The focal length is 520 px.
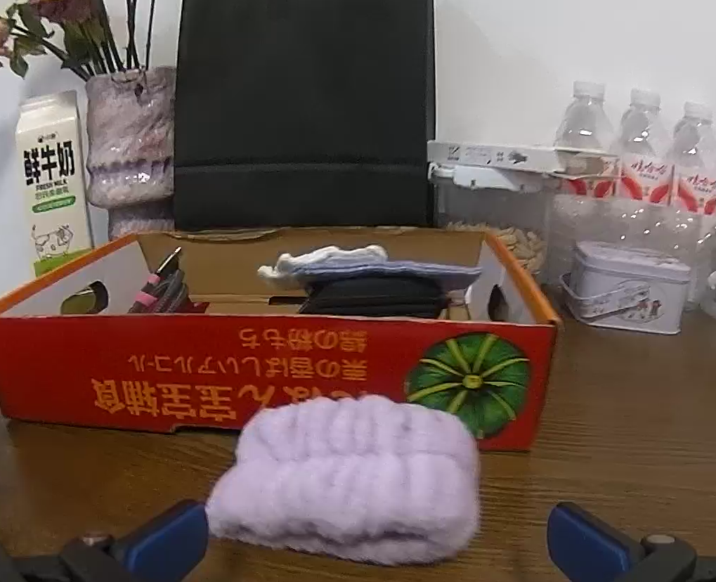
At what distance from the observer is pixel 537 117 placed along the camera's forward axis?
51.9cm

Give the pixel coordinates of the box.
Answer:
[266, 382]

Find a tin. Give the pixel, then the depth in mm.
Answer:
(628, 287), 409 mm

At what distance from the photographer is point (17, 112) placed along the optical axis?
0.65 m

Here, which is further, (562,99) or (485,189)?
(562,99)

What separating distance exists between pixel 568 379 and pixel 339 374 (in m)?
0.17

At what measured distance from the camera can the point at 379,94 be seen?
437mm

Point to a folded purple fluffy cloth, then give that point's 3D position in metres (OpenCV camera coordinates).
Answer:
[350, 483], at (-0.003, 0.064, 0.166)

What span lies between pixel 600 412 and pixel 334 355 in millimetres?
169

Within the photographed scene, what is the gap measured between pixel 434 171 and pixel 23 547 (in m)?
0.41

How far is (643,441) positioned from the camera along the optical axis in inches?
9.95

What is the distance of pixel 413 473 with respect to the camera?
167 mm

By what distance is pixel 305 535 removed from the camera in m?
0.17

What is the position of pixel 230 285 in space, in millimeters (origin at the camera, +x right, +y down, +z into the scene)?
(-118, -7, 474)

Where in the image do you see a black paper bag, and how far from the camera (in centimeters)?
(305, 100), 45.9 centimeters

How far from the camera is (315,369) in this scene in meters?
0.24

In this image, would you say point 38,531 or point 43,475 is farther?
point 43,475

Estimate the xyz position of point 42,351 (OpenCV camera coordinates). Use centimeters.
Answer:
(-17.6, 2.7, 25.2)

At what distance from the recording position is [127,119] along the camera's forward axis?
1.593 ft

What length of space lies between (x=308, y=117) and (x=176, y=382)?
29.8 cm

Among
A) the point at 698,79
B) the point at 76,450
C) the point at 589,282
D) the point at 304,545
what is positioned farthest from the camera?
the point at 698,79
